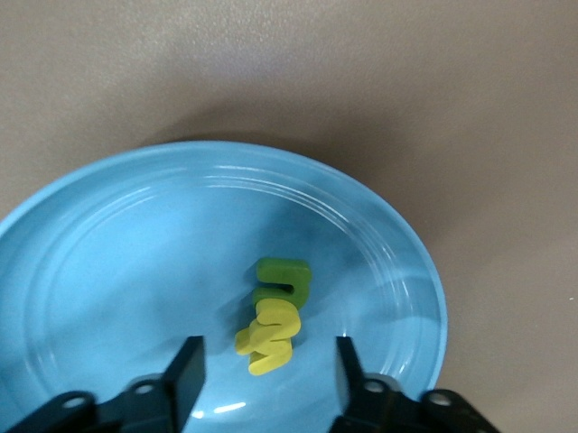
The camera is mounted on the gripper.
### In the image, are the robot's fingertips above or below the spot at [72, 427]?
Above.

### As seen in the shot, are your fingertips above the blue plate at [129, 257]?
No.

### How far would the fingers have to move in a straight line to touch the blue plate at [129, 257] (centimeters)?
Approximately 7.6 centimeters.

